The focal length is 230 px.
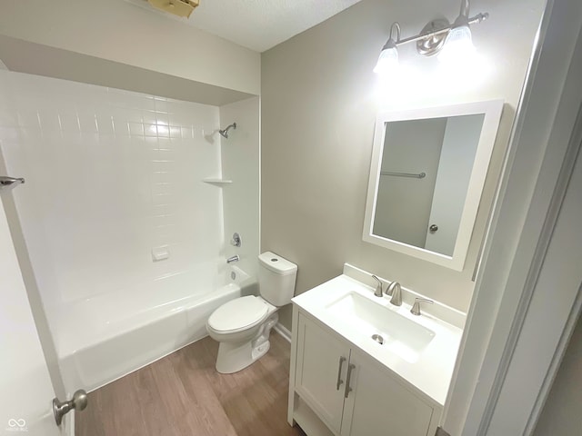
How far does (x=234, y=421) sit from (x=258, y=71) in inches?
96.0

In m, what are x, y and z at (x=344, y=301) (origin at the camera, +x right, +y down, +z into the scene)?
(0.30, 0.47, 1.32)

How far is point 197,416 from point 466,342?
5.57ft

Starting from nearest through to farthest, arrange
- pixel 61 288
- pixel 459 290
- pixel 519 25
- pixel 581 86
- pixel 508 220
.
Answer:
pixel 581 86, pixel 508 220, pixel 519 25, pixel 459 290, pixel 61 288

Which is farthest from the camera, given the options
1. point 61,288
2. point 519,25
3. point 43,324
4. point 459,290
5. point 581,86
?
point 61,288

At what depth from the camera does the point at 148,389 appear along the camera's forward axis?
63.4 inches

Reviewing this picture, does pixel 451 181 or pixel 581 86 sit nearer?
pixel 581 86

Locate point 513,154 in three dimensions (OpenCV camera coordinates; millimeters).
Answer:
(317, -90, 333)

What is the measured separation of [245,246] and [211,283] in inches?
26.3

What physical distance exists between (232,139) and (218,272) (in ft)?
4.81

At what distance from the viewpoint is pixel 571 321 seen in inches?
11.8

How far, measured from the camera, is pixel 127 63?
1.35 metres

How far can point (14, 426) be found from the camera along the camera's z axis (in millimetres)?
412

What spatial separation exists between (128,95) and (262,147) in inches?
46.8

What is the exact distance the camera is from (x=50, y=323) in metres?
1.66

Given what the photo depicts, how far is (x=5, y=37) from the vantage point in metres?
1.09

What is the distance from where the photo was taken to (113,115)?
1912 mm

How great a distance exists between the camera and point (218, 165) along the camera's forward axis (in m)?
2.54

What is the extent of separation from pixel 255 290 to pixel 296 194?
3.56 feet

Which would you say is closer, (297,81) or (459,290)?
(459,290)

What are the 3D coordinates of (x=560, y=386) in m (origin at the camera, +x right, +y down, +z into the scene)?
(0.38, 0.24, 0.33)

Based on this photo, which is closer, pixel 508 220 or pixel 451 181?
pixel 508 220

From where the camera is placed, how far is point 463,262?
40.9 inches
